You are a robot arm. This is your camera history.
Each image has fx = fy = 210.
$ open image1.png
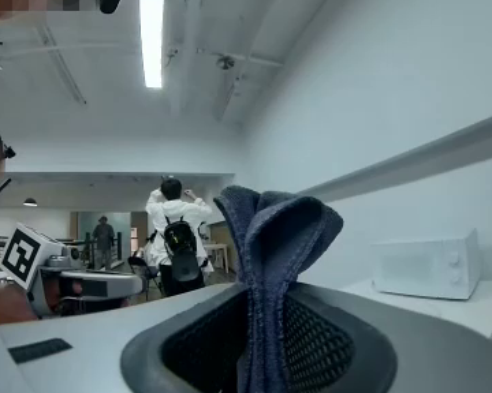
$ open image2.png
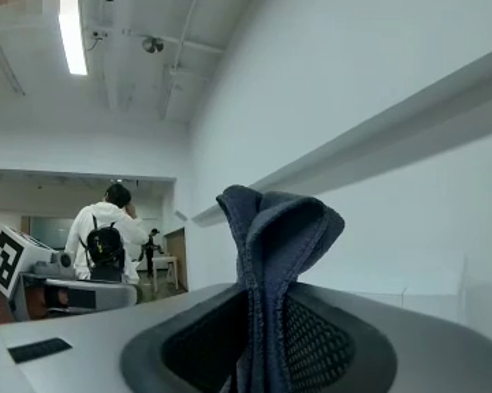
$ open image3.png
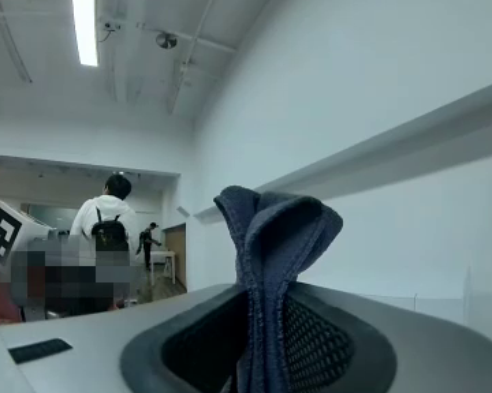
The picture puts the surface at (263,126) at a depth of 137.1cm.
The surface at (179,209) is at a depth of 325.8cm.
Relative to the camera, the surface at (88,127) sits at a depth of 260.7cm.
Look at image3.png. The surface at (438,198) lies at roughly 56.2cm from the camera.
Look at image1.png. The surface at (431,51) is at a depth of 69.3cm.
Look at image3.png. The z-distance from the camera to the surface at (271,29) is 133.7cm.
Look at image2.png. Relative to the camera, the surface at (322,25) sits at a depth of 73.6cm.
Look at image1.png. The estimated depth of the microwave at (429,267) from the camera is 65.8cm.
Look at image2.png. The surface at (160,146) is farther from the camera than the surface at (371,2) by 266.1cm.
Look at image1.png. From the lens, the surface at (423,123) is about 83.6cm away.
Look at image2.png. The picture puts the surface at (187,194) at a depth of 319.6cm.
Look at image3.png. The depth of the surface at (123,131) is 286.2cm.
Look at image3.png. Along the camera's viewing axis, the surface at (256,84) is 149.6cm out.
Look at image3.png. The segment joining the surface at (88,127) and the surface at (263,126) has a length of 281.7cm.
